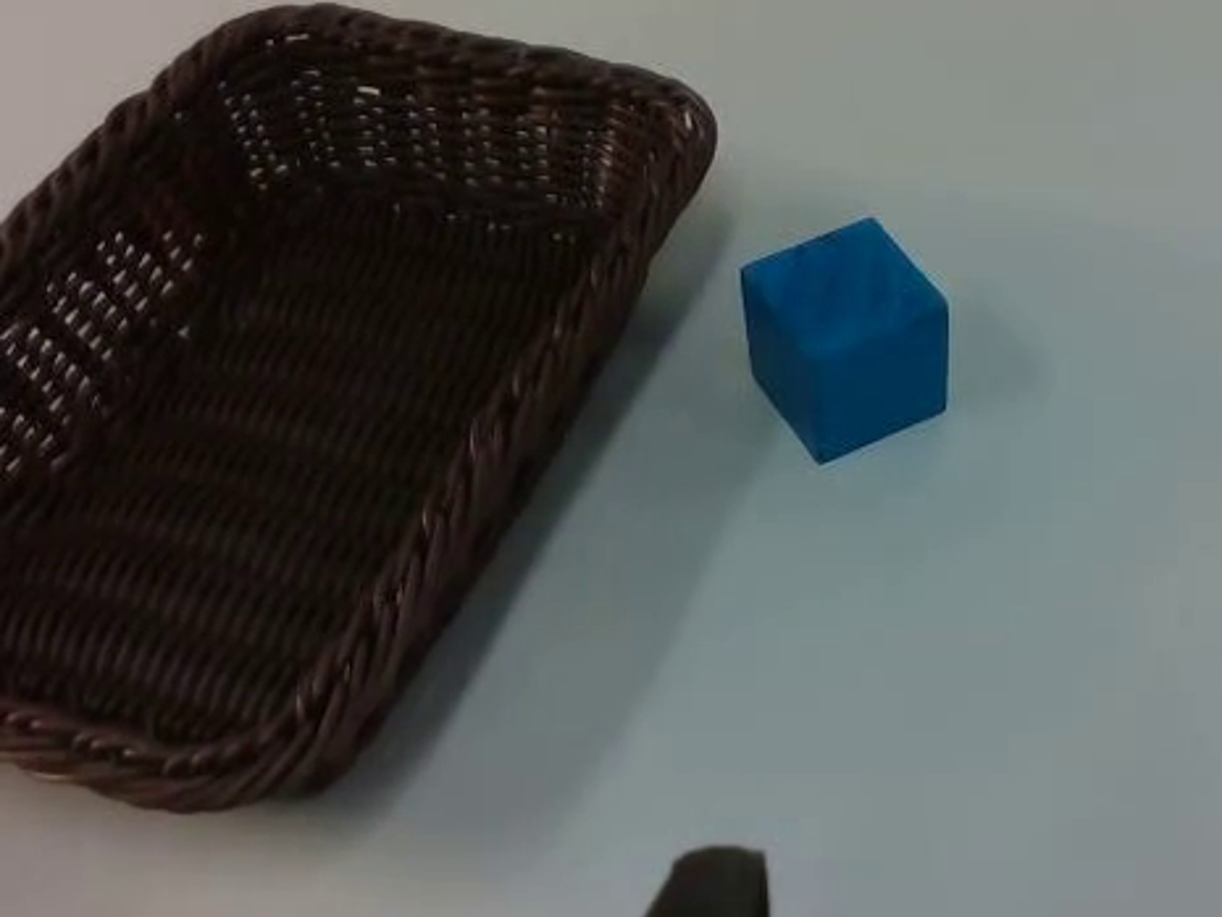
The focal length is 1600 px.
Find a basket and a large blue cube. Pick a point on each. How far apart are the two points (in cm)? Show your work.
Basket: at (287, 374), depth ≈ 52.6 cm
Large blue cube: at (844, 337), depth ≈ 47.7 cm
Difference in the image plane ≈ 18.2 cm
Depth difference = 52.6 - 47.7 = 4.9 cm
Straight-line distance = sqrt(difference in the image plane^2 + depth difference^2) = sqrt(18.2^2 + 4.9^2) = 18.8 cm
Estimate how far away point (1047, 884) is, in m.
0.41
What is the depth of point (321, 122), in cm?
57.3
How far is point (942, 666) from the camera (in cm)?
45.8
